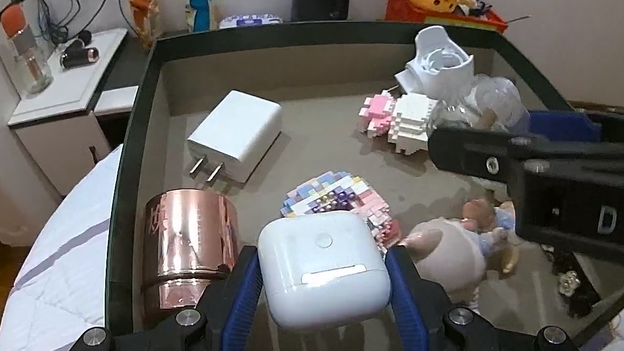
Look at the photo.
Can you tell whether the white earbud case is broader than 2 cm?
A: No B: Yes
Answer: B
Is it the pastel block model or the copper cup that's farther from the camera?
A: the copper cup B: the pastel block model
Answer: B
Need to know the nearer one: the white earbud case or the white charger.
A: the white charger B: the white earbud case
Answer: B
